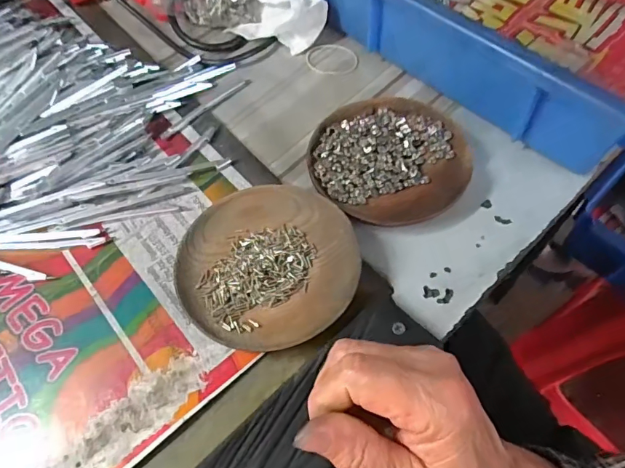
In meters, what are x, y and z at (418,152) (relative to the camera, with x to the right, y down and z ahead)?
(0.080, -0.061, 0.338)

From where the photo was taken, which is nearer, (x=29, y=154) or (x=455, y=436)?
(x=455, y=436)

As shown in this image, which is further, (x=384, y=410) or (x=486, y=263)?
(x=486, y=263)

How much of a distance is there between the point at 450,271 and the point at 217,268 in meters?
0.153

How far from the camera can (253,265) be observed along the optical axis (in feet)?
0.946

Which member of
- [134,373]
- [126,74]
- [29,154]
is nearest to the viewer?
[134,373]

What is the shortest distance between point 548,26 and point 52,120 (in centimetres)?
43.5

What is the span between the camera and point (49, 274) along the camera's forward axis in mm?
308

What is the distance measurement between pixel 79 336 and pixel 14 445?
66 millimetres

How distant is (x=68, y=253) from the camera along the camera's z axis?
316 mm

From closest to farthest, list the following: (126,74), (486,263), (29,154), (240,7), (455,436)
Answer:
(455,436) → (486,263) → (29,154) → (126,74) → (240,7)

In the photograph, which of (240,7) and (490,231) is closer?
(490,231)

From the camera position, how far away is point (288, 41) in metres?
0.416

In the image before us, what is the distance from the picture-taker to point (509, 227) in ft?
1.026

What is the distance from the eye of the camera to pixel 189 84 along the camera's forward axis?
38.9 centimetres

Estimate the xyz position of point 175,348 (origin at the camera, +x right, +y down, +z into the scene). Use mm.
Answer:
(-84, 71, 279)

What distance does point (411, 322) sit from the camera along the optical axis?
27.4cm

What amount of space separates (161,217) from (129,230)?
24 millimetres

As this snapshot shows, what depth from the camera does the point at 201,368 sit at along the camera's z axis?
27.1 cm

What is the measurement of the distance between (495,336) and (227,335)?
0.298m

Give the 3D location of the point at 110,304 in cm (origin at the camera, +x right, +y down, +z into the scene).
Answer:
(-13.3, 4.6, 29.6)

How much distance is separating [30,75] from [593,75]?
1.506 feet

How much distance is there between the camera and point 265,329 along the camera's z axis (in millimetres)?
272
